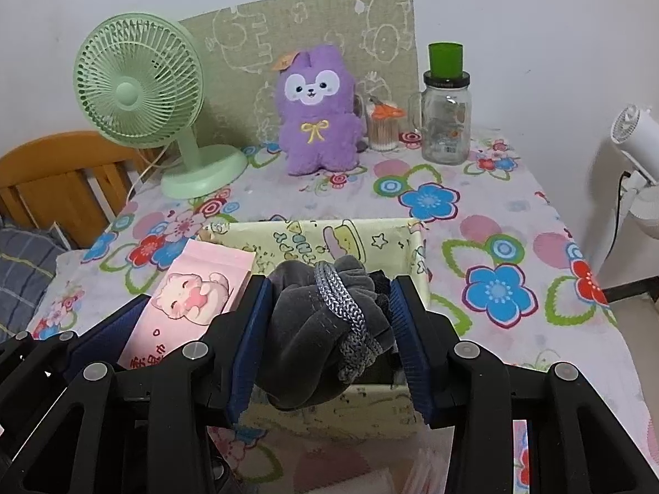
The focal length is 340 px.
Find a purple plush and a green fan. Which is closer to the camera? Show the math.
Purple plush: pixel (321, 129), depth: about 52.0 cm
Green fan: pixel (136, 69), depth: about 38.5 cm
Compare the depths: 38.5 < 52.0
Closer to the camera: green fan
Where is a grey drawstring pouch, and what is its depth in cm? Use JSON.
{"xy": [315, 323], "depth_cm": 10.4}
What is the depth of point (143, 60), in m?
0.383
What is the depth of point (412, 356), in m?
0.084
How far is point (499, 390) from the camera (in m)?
0.060
